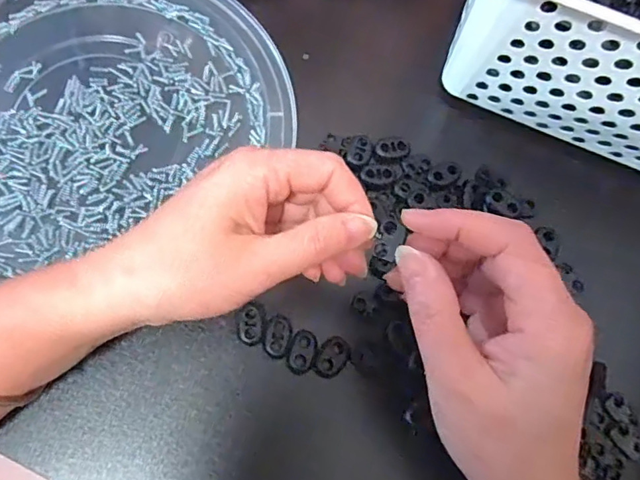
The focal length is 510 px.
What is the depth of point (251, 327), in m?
0.274
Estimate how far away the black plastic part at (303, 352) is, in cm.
27.1
